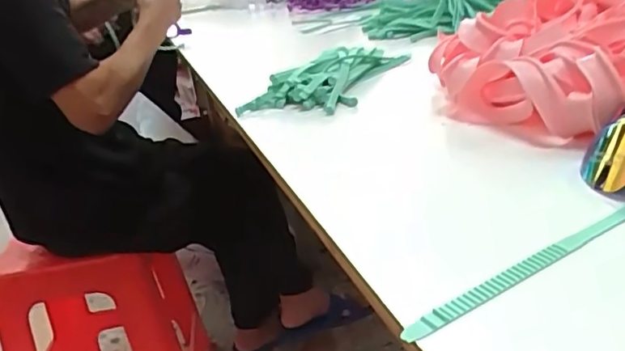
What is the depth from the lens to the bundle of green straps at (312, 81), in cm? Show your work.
Opposite edges: (236, 115), (409, 54)
Physical size across the line of sight ≈ 25.1 cm
Size in the image = √((409 - 236)² + (115 - 54)²) = 183 px
Focal length ≈ 580 px
Distance = focal length × physical size / size in the image = 580 × 25.1 / 183 = 79.6 cm
